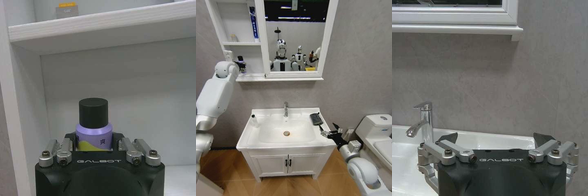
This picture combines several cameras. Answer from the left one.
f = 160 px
<question>What's the depth to the purple bottle at pixel (93, 130)? (Unit: m) Roughly is fine. Just the number.</question>
<answer>0.19</answer>
<question>Depth-wise, how much farther is the spot at (68, 118) than the spot at (151, 23)? (Unit: m) Roughly is fine. Just the number.</question>
<answer>0.10</answer>
<question>Of the spot at (16, 177) and the spot at (78, 73), which is a longer way from the camera?</question>
<answer>spot at (78, 73)</answer>
<question>What's the depth to the spot at (51, 68)? (Unit: m) Roughly is fine. Just the number.</question>
<answer>0.26</answer>
<question>between the spot at (178, 123) and the spot at (86, 108) which is further from camera</question>
<answer>spot at (178, 123)</answer>
<question>Between the purple bottle at pixel (93, 130) and the spot at (178, 123), what's the distance? (Unit: m) Roughly is fine. Just the number.</question>
<answer>0.16</answer>
<question>distance the spot at (78, 73) and the spot at (86, 108)
(Unit: m) Roughly is fine. Just the number.</question>
<answer>0.09</answer>
